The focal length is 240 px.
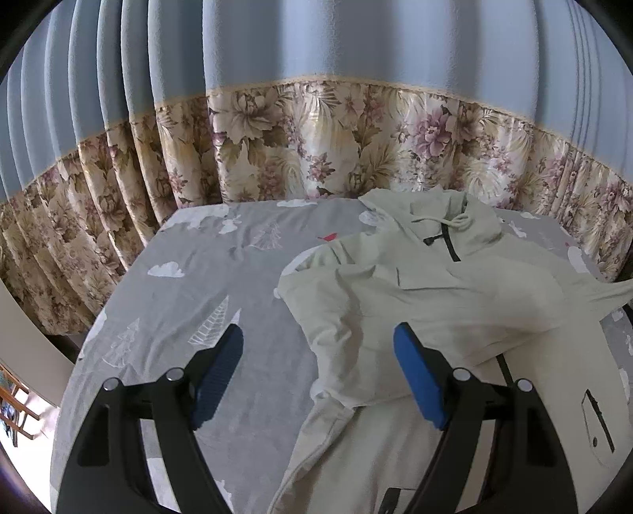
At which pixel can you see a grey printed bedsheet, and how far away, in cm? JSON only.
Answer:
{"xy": [206, 277], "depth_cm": 31.8}

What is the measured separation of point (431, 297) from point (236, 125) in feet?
1.50

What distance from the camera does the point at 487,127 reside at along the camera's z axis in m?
0.44

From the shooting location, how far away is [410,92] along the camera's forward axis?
0.41 metres

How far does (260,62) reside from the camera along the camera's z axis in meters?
0.36

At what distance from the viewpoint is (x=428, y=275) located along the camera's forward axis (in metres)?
0.27

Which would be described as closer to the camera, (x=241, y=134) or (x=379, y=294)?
(x=379, y=294)

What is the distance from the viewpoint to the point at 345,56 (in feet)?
1.06

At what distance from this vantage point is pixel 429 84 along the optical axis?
0.37 meters

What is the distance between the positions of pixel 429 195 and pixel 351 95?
24.0 centimetres

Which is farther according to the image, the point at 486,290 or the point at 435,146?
the point at 435,146

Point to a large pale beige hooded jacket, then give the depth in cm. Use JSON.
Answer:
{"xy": [435, 301], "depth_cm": 24.8}

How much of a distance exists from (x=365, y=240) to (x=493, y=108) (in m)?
0.51

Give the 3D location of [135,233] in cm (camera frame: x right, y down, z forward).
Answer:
(-53.5, -7.8, 57.2)

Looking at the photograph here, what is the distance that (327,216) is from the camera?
1.412 feet

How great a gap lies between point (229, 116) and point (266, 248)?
0.28 meters

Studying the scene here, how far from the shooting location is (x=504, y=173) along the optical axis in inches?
18.42

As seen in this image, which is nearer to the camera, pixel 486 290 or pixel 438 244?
pixel 486 290

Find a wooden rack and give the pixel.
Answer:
(20, 409)

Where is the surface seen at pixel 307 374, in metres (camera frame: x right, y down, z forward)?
(-0.009, 0.110, 0.214)
